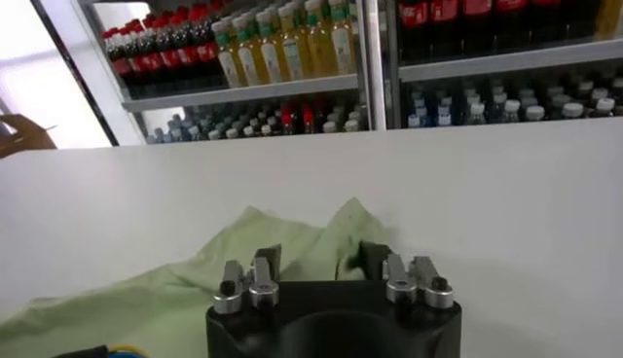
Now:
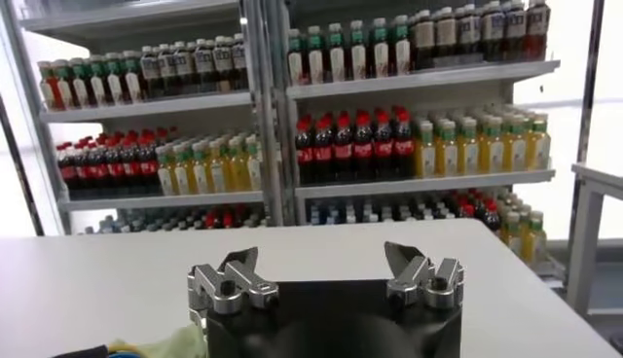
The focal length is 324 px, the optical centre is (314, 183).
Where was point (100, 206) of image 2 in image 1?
[164, 105]
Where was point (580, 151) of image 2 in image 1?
out of view
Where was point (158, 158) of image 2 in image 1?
[216, 38]
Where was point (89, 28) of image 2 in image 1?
out of view
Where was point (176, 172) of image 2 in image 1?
[240, 56]
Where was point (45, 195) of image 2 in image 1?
[115, 95]
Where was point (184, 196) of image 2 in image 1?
[253, 87]
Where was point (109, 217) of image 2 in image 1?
[176, 116]
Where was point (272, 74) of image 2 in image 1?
out of view
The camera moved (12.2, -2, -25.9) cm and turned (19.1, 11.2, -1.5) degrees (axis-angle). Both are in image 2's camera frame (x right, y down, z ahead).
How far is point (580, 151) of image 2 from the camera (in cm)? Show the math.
In image 1: out of view, so can't triangulate
Depth ~ 96.7 cm
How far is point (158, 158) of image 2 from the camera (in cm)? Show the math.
In image 1: (216, 38)
Lens distortion: small
With the camera's turn undone = (216, 38) rotated by (-19.1, -11.2, 1.5) degrees = (156, 145)
Disparity in y = 145 - 158 = -13 px
Pixels from centre = 145 - 183 = -38 px
Depth = (focal length * move down - pixels from centre * move ahead) / disparity = (324 * (-2) - (-38) * (-25.9)) / (-13) = (-648 - 984.2) / (-13) = -1632.2 / (-13) = 125.6 cm
